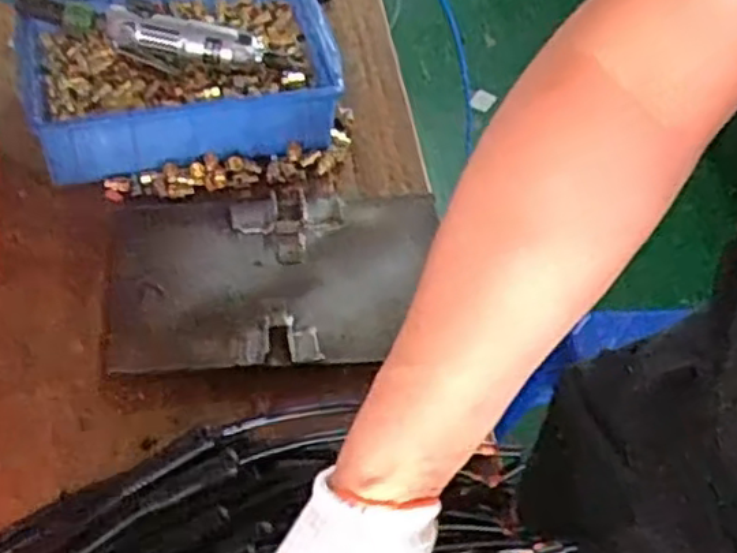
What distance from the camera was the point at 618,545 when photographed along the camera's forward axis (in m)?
0.61

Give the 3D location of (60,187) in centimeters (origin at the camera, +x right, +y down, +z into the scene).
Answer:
(-28.6, -8.2, 76.0)

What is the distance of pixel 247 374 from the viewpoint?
2.146ft

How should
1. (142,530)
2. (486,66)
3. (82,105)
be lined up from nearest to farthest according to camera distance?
(142,530), (82,105), (486,66)

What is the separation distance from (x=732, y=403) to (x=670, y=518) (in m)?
0.15

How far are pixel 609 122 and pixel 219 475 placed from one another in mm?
351

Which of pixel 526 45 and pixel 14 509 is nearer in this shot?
pixel 14 509

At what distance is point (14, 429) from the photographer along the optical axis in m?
0.61

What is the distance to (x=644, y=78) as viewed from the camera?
37.4cm

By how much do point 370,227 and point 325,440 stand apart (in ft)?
0.77

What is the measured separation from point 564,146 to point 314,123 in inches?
17.92

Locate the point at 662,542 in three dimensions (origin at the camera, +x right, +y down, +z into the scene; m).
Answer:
(0.184, 0.167, 0.547)

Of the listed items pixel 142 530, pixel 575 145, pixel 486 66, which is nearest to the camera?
pixel 575 145

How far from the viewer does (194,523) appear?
1.833 ft

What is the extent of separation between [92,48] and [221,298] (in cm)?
30.7

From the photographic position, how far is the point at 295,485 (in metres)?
0.58

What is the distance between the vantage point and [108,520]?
0.56 m

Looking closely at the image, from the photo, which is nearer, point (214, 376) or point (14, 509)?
point (14, 509)

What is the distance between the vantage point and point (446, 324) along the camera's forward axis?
1.321 feet

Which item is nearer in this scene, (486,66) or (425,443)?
(425,443)

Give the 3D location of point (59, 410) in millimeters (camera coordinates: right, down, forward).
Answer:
(-239, 103, 634)

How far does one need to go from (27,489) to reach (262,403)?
18.0 cm

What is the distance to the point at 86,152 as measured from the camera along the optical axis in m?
0.73
